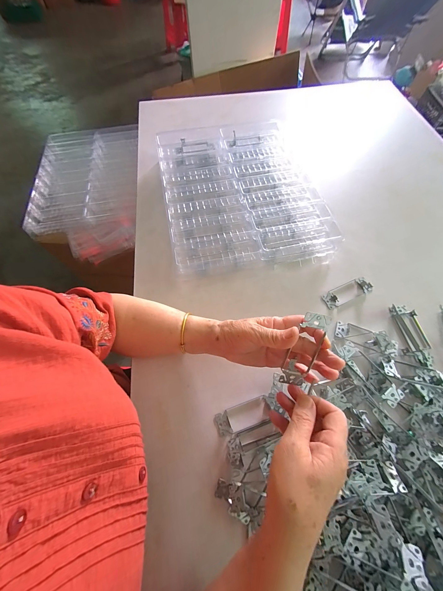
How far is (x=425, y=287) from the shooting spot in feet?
1.435

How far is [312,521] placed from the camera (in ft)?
0.609

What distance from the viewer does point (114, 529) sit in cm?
20.7

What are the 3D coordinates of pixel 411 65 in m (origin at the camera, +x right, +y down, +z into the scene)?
(1.488, -1.802, 1.703)

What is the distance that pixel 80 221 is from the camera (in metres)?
0.627

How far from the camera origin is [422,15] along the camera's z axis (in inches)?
56.14

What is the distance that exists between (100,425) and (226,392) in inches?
7.91

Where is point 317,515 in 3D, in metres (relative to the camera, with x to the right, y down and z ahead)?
(0.083, 0.190, 0.187)

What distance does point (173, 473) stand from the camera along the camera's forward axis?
1.075ft

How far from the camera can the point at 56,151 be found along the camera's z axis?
2.436ft

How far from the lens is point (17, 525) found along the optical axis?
0.511ft

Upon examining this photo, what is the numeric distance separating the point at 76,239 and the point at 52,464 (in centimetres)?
65.1

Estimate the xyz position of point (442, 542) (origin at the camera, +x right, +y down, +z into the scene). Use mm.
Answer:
(281, 313, 276)

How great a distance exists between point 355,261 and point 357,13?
2.320 meters

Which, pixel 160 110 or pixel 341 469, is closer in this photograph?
pixel 341 469

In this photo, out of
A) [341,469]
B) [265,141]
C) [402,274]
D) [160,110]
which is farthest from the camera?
[160,110]

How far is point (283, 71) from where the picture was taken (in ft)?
4.024

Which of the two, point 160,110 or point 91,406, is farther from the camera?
point 160,110

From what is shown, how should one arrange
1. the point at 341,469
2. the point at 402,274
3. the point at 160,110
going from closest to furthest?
the point at 341,469 < the point at 402,274 < the point at 160,110

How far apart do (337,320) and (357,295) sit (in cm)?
7.5

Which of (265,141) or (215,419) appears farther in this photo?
(265,141)

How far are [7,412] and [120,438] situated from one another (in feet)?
0.353

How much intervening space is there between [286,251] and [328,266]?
0.102 m
